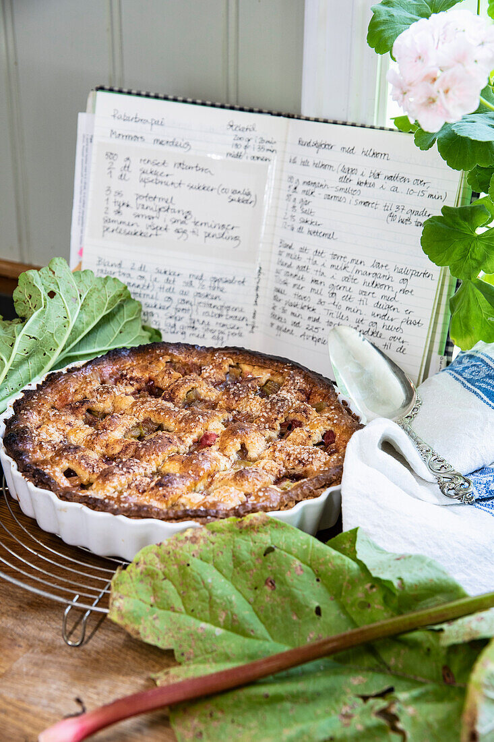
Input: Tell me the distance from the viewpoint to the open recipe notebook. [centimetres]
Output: 91.7 cm.
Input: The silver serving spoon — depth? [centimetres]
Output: 80.5 cm.
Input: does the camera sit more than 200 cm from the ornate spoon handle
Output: Nope.
